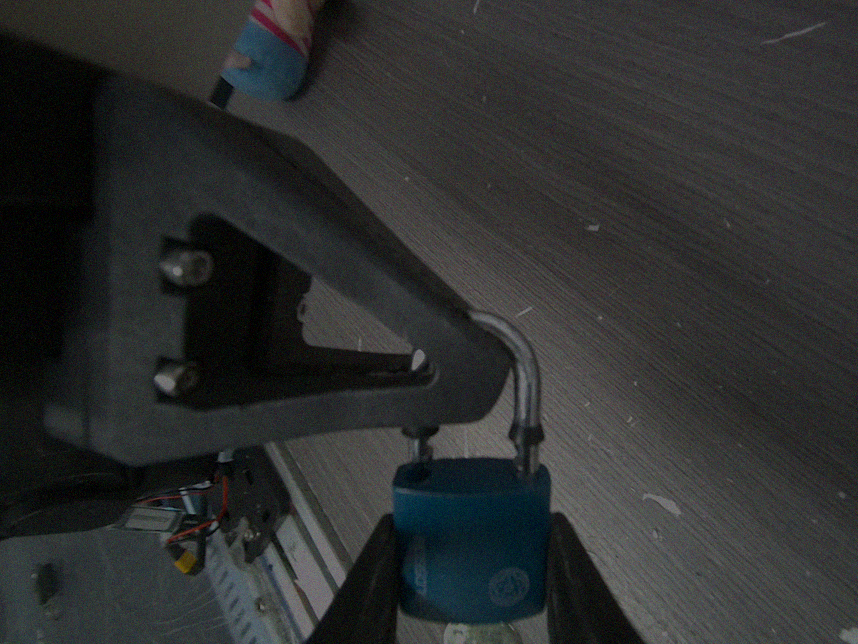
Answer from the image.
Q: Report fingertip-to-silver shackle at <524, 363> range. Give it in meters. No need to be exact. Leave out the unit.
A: 0.05
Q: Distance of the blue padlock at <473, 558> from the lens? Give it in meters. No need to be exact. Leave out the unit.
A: 0.08
